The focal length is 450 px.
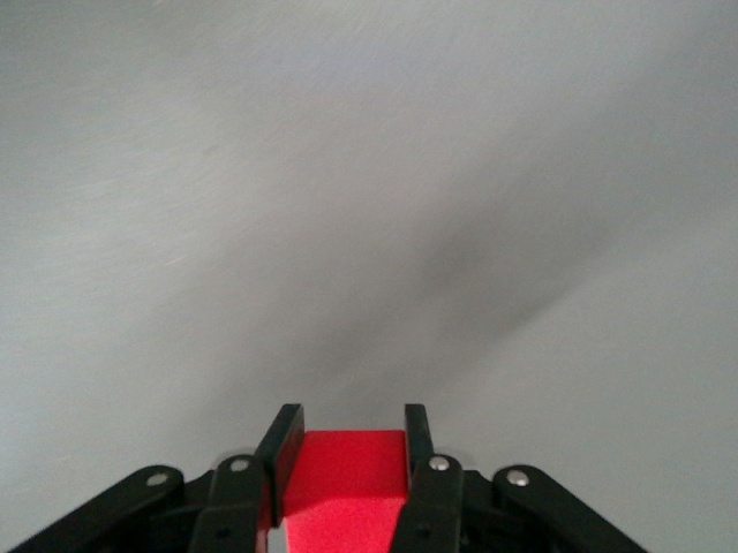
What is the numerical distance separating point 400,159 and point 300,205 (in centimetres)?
5.3

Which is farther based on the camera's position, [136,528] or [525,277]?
[525,277]

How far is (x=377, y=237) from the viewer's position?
22.6cm

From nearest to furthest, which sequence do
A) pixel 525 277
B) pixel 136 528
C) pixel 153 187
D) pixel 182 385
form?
pixel 136 528, pixel 153 187, pixel 525 277, pixel 182 385

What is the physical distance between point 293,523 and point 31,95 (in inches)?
8.40

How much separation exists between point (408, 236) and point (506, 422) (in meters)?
0.133

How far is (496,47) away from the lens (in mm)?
195

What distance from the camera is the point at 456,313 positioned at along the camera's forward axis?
0.796 ft

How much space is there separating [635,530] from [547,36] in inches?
12.65

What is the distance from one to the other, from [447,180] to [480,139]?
24 millimetres

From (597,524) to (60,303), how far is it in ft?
0.855

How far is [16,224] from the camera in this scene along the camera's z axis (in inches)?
8.66

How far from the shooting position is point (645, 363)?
25.7 cm

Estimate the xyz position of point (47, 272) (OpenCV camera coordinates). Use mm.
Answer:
(-168, -3, 229)

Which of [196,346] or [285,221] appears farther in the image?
[196,346]

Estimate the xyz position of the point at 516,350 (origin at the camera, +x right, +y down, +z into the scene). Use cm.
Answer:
(8.1, 4.1, 25.2)

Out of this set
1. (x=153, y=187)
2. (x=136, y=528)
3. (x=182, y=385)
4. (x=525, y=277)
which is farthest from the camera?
(x=182, y=385)

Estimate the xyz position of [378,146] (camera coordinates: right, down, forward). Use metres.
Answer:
(0.003, -0.062, 0.210)

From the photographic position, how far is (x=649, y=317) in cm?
24.6

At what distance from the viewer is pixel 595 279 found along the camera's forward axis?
23.7cm

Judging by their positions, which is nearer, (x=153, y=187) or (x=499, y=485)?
(x=499, y=485)

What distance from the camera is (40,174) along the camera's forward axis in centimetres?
21.1

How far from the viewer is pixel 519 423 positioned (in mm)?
271
